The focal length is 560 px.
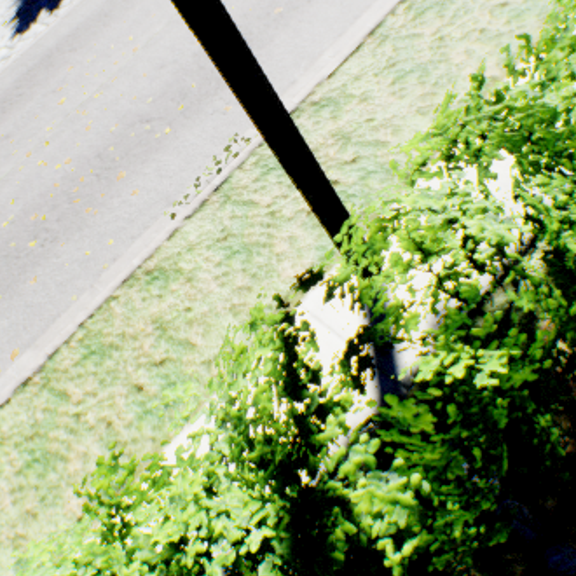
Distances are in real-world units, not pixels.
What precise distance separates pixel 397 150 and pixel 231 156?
2138mm

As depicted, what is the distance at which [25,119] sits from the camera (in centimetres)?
979

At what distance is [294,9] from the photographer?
7697 millimetres

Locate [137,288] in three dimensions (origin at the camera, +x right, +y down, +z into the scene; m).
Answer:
(-1.63, -0.01, 5.92)

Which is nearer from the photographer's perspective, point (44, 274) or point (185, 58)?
point (44, 274)

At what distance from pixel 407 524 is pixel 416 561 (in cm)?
62

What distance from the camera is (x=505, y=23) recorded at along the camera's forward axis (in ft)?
18.3

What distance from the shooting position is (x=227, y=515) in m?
2.69

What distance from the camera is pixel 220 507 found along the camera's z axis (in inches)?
99.1

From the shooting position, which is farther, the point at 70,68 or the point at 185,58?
the point at 70,68

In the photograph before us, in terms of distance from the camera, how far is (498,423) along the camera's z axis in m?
2.74

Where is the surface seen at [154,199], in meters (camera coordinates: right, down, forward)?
(-1.69, -1.12, 6.79)

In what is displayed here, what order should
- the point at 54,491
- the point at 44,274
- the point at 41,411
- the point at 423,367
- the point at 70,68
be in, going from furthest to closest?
the point at 70,68 → the point at 44,274 → the point at 41,411 → the point at 54,491 → the point at 423,367

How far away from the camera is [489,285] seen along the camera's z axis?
4.35 metres

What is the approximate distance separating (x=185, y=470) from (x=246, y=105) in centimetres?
194

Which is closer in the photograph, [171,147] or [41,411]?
[41,411]

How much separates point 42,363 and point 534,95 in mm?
5246

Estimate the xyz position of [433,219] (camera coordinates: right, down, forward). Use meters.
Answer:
(0.70, -0.36, 2.82)

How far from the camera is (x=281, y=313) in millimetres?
3231

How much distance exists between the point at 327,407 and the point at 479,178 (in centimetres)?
206

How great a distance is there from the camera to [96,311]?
19.7 ft

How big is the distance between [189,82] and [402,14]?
127 inches

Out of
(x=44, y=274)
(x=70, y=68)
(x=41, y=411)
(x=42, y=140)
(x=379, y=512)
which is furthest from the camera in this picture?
(x=70, y=68)
